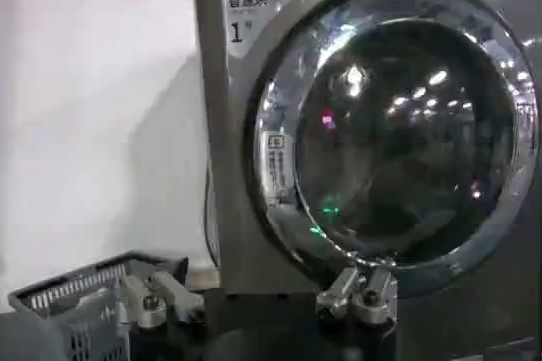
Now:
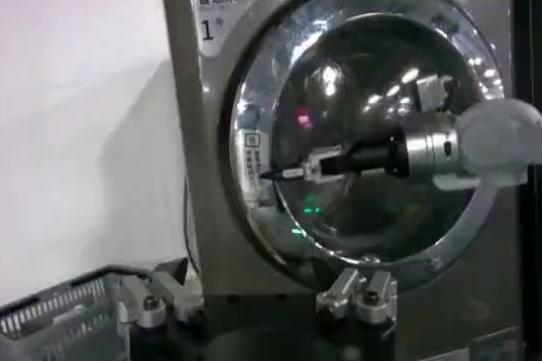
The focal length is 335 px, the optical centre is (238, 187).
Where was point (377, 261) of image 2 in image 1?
[393, 264]
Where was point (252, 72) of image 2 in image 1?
[279, 73]
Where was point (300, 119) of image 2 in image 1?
[324, 120]
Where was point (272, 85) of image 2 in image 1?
[298, 86]
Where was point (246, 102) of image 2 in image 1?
[272, 102]
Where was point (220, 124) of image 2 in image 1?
[245, 124]
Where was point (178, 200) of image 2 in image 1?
[199, 192]
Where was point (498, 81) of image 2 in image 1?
[529, 83]
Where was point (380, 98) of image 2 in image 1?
[405, 100]
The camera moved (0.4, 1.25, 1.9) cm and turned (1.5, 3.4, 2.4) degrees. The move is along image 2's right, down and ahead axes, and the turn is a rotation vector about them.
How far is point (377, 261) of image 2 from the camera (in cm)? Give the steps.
In image 1: (393, 264)
Lens distortion: small
Without the rotation = (393, 264) rotated by (-1.5, -3.4, -2.4) degrees = (374, 265)
Disparity in y = 265 - 261 = 4 px, too small to triangulate
Depth by eye ≈ 61.6 cm
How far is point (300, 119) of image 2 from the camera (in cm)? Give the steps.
In image 1: (324, 120)
Lens distortion: small
Without the rotation = (324, 120) rotated by (-1.5, -3.4, -2.4) degrees = (300, 127)
Disparity in y = 127 - 119 = 8 px, too small to triangulate
Depth by eye ≈ 60.0 cm
